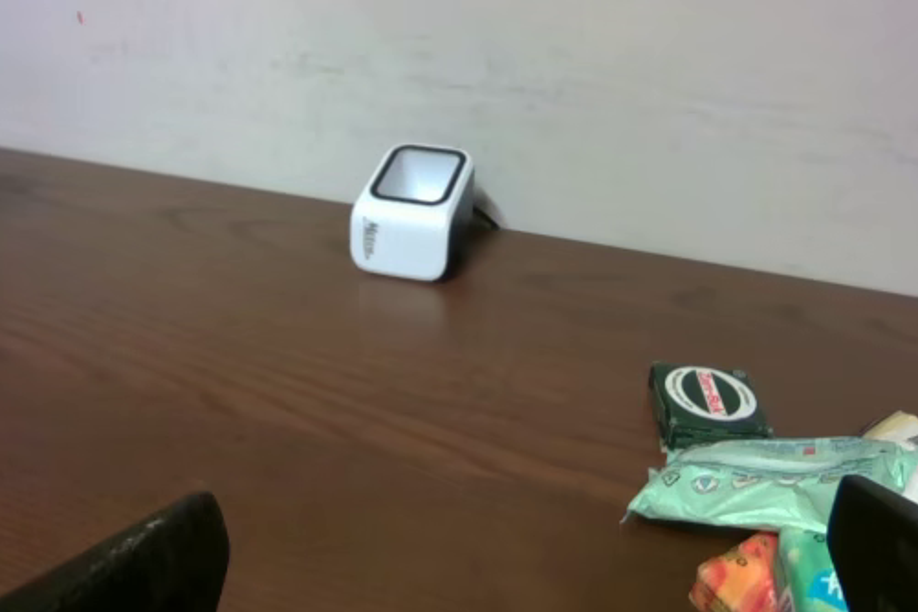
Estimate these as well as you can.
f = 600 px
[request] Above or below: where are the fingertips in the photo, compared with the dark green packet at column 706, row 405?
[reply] Below.
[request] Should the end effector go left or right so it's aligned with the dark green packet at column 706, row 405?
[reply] Right.
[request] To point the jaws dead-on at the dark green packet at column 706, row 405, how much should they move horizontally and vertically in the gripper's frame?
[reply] 11.3 cm to the right / 12.2 cm down.
